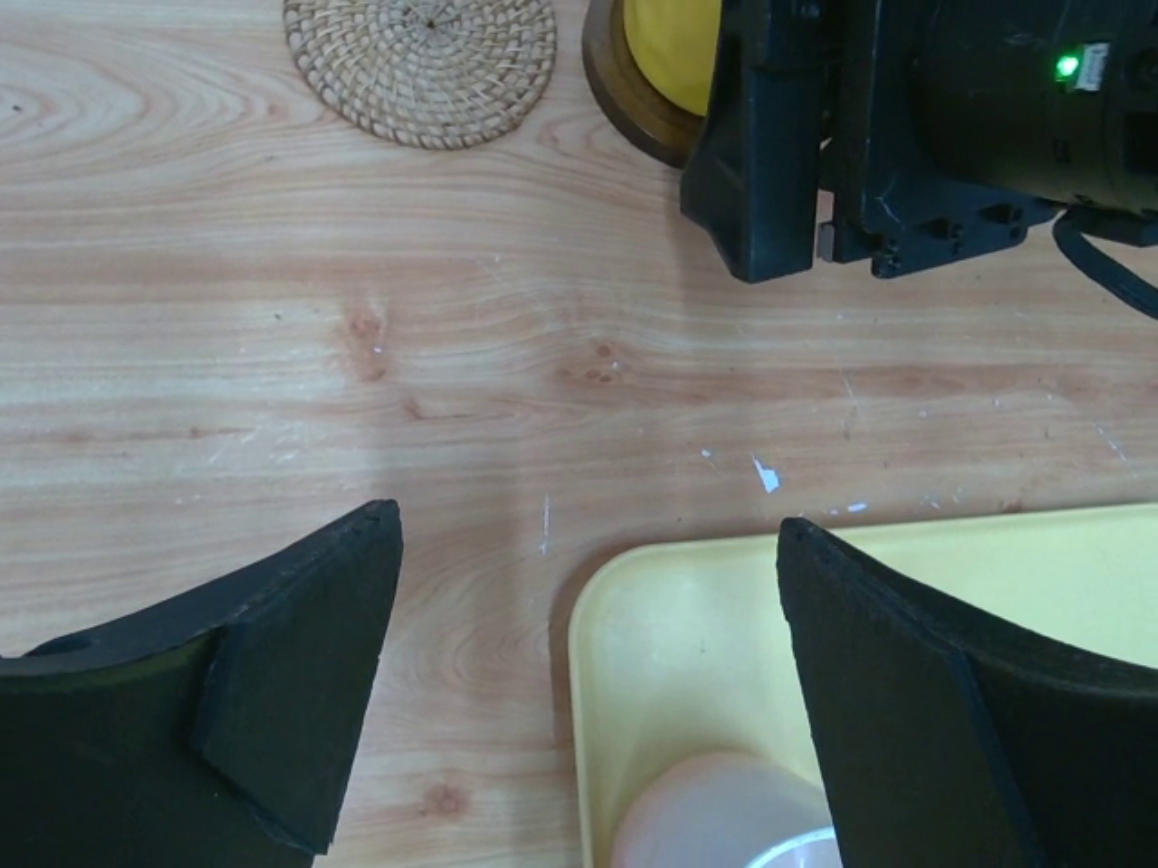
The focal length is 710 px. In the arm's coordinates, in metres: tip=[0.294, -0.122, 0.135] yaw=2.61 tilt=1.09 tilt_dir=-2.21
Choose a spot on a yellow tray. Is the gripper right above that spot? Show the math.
Yellow tray: at (681, 650)
Spot straight below the gripper: (525, 553)
Offset right in the image ≈ 0.061 m
Offset up in the image ≈ -0.035 m
Image right, in the arm's axes = (cos(yaw), sin(yaw)) = (cos(2.61), sin(2.61)) = (-0.862, 0.507)
Image up, in the arm's axes = (-sin(yaw), cos(yaw)) = (-0.507, -0.862)
Move = offset right × image right + offset up × image up = 0.061 × (-0.862, 0.507) + (-0.035) × (-0.507, -0.862) = (-0.035, 0.061) m
Target = tip + move = (0.294, -0.122) + (-0.035, 0.061) = (0.259, -0.061) m
Length of the move = √((-0.035)² + 0.061²) = 0.070 m
Lined up (within 0.02 m)? 0.070 ≥ 0.02, so no
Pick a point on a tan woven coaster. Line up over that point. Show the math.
Tan woven coaster: at (427, 73)
Spot straight below the gripper: (525, 553)
Offset right in the image ≈ -0.049 m
Offset up in the image ≈ 0.188 m
Image right, in the arm's axes = (cos(yaw), sin(yaw)) = (cos(2.61), sin(2.61)) = (-0.862, 0.507)
Image up, in the arm's axes = (-sin(yaw), cos(yaw)) = (-0.507, -0.862)
Move = offset right × image right + offset up × image up = -0.049 × (-0.862, 0.507) + 0.188 × (-0.507, -0.862) = (-0.053, -0.187) m
Target = tip + move = (0.294, -0.122) + (-0.053, -0.187) = (0.241, -0.309) m
Length of the move = √((-0.053)² + (-0.187)²) = 0.194 m
Already lined up (within 0.02 m)? 0.194 ≥ 0.02, so no
